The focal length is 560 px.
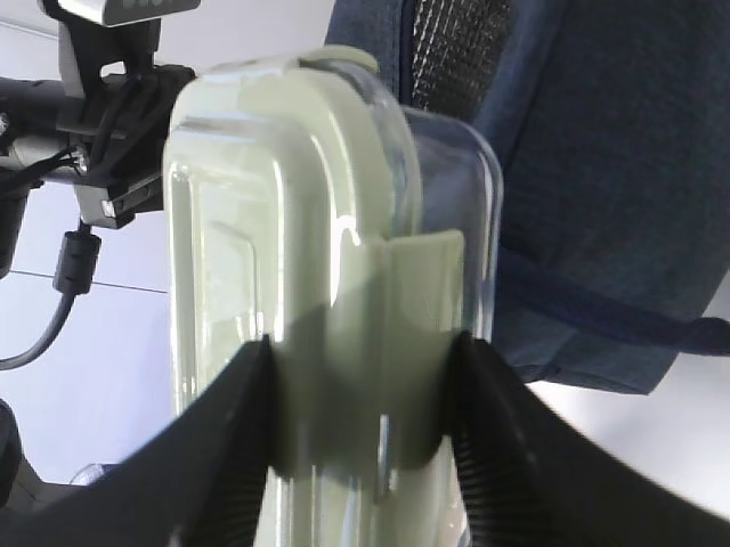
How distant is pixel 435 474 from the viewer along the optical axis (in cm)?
10.8

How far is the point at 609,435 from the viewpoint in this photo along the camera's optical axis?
0.391 metres

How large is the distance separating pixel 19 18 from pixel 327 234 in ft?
3.023

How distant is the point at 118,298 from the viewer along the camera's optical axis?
949 mm

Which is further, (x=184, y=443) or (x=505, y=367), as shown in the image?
(x=505, y=367)

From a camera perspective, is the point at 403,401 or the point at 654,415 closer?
the point at 403,401

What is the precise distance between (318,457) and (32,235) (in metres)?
0.933

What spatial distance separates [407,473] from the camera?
4.08 inches

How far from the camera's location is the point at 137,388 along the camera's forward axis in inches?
39.85

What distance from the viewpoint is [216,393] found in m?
0.091

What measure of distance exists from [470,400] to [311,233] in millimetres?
40

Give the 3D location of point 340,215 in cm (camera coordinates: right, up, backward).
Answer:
(-0.5, 0.6, -9.8)

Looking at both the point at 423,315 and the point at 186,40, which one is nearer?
the point at 423,315

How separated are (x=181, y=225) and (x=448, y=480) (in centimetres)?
8.5

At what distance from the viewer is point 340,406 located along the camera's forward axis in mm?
102

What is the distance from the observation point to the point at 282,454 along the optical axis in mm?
107

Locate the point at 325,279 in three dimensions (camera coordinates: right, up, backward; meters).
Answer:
(-0.008, -0.005, -0.100)

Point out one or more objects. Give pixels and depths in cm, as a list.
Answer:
- lunch box [307, 227]: 9.9 cm
